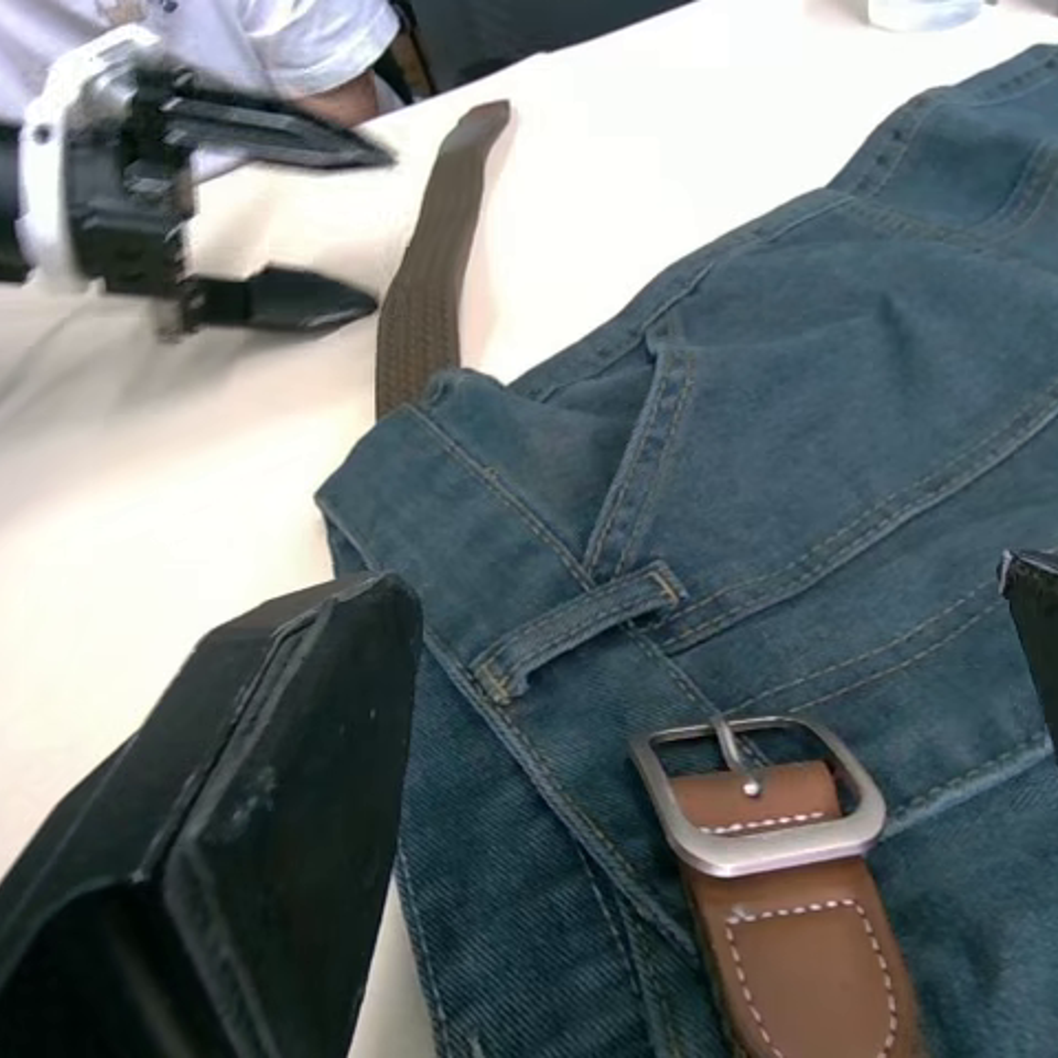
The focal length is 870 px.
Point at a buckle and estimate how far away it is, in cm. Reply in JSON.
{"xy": [768, 849], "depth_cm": 15.2}
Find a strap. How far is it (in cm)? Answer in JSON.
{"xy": [801, 946], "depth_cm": 14.4}
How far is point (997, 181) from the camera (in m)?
0.33
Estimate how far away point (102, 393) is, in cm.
37.4
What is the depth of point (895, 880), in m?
0.17
